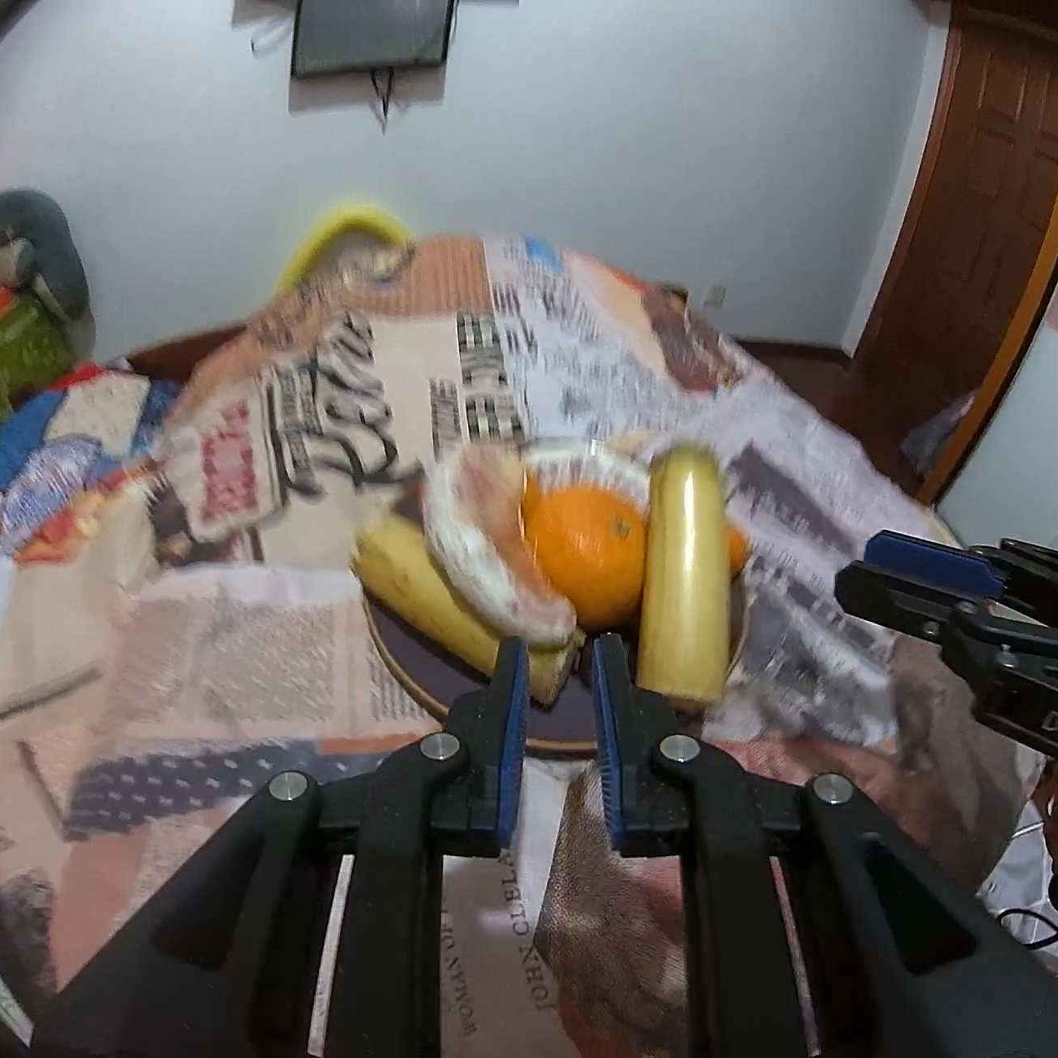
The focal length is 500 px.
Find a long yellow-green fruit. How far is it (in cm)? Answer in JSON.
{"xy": [684, 596], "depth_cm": 18.6}
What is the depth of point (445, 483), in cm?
20.1
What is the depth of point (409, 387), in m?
0.392
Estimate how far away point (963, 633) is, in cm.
10.7
